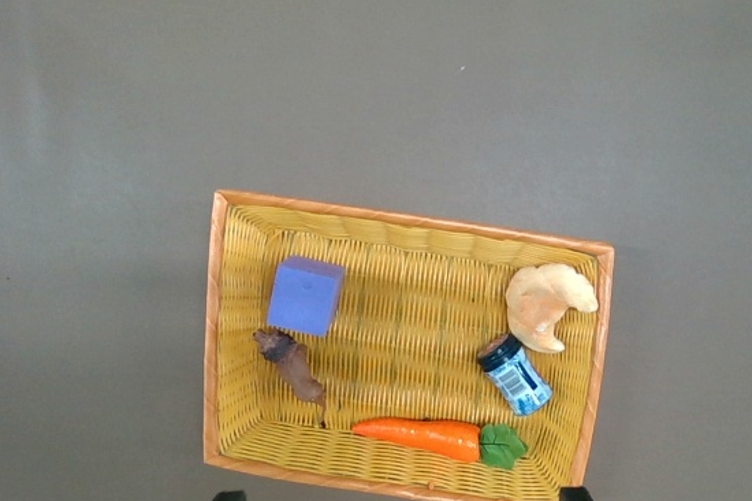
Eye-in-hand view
The yellow woven tray at (420, 307) or the small jar: which is more compact in the real world?

small jar

camera frame: the location of the yellow woven tray at (420, 307) relative to the small jar at (502, 359), as left/right, up/down, forward/back distances? I need it in centimeters.

8.6 left; 5.4 up; 3.1 forward

